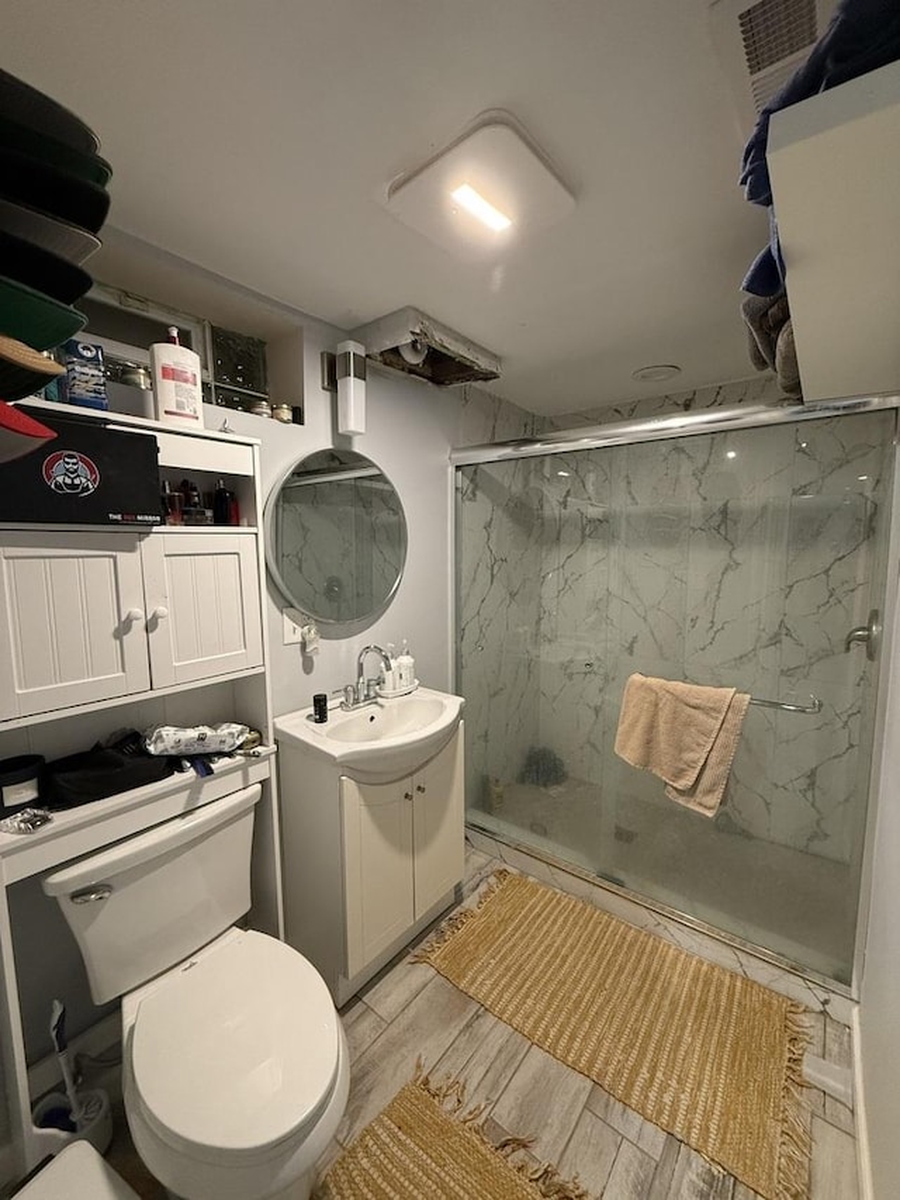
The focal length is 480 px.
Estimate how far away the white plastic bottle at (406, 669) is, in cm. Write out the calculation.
Endpoints: (402, 641), (411, 691)
Physical span ≈ 20.4 cm
Span in pixels = √((411 - 402)² + (691 - 641)²) = 51 px
Distance from the camera = focal length · physical span / span in pixels = 480 · 20.4 / 51 = 192.0 cm
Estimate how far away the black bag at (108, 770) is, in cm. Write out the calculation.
Endpoints: (40, 804), (174, 759)
Physical span ≈ 33.3 cm
Span in pixels = √((174 - 40)² + (804 - 759)²) = 141 px
Distance from the camera = focal length · physical span / span in pixels = 480 · 33.3 / 141 = 113.4 cm
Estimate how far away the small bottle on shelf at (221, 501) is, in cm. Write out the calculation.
Endpoints: (221, 482), (221, 525)
Physical span ≈ 12.4 cm
Span in pixels = 525 - 482 = 43 px
Distance from the camera = focal length · physical span / span in pixels = 480 · 12.4 / 43 = 138.4 cm
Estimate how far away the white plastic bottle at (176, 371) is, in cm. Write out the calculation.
Endpoints: (173, 326), (180, 426)
Physical span ≈ 24.9 cm
Span in pixels = √((180 - 173)² + (426 - 326)²) = 100 px
Distance from the camera = focal length · physical span / span in pixels = 480 · 24.9 / 100 = 119.5 cm
